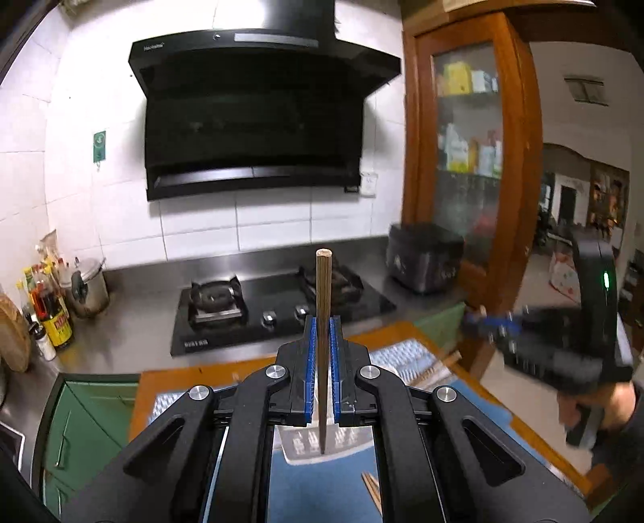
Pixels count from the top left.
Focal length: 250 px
<question>Give the depth of the surface at (133, 324) relative to the camera. No need to be exact. Write numbers in words.</question>
<answer>sixty-five centimetres</answer>
<question>In this photo, does the surface at (464, 361) lie less than 200 centimetres from the point the shot was taken from? (Y/N)</question>
<answer>Y</answer>
<question>I need to know which is nearer the camera, the surface at (269, 332) or the surface at (404, 111).</question>
<answer>the surface at (269, 332)</answer>
<question>Please tell me the depth of the surface at (296, 271) as seen from the camera. No need to be exact. Write numbers in words.</question>
<answer>one hundred twelve centimetres</answer>
<question>How far is the surface at (448, 216) from me, looking through this camera? No need to be exact. Write numbers in words.</question>
<answer>one hundred eight centimetres</answer>
<question>What's the distance to the surface at (338, 290) from the camera position? No need to be exact. Write numbers in words.</question>
<answer>ninety-one centimetres</answer>
